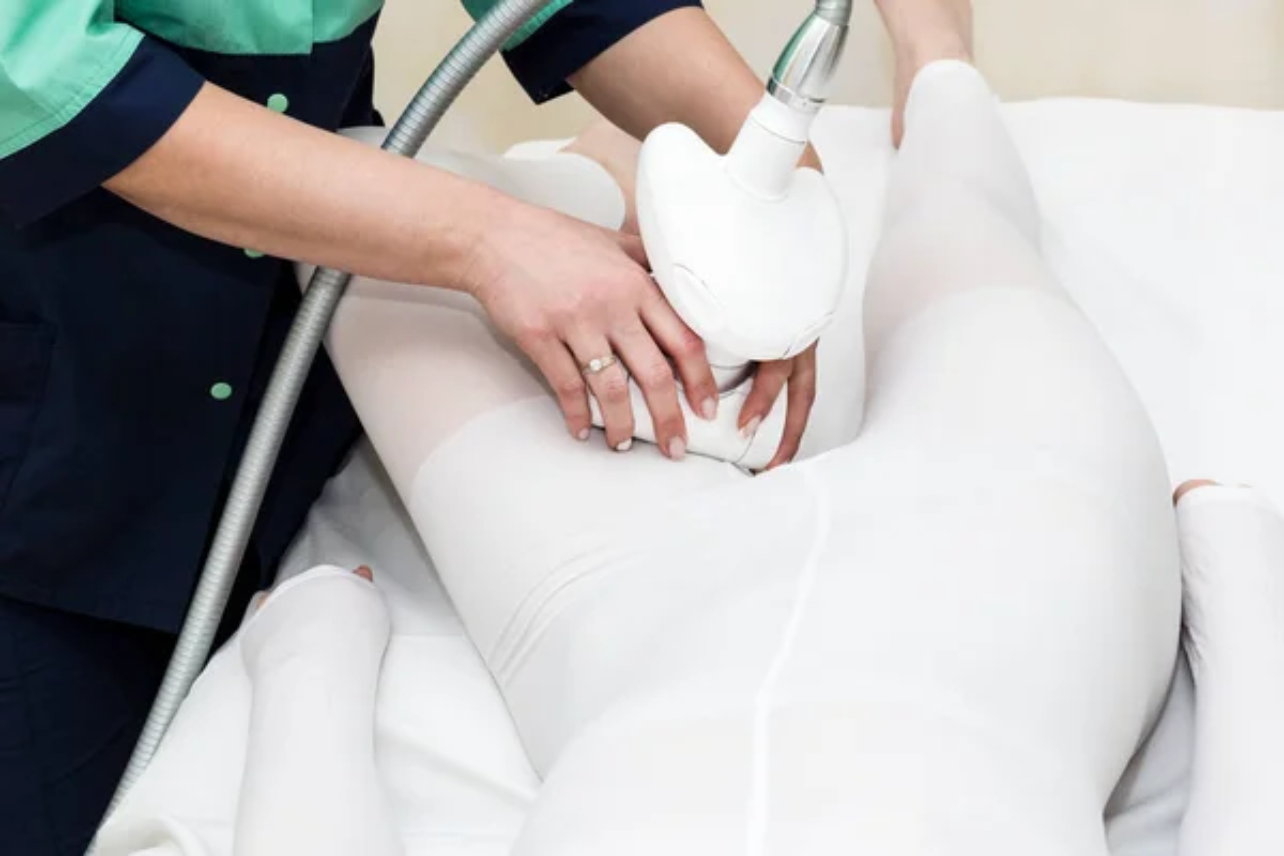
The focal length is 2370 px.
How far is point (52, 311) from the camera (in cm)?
146.1
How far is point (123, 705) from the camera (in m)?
1.64
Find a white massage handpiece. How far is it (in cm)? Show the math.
Position in the image: (741, 262)
Endpoints: (741, 463), (762, 99)
Span in the image = √((762 − 741)² + (463 − 99)²) = 365 px
Real span ≈ 20.0 cm
Depth = focal length × real span ÷ span in the image = 2370 × 20.0 ÷ 365 = 129.9 cm
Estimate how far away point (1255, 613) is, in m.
1.29
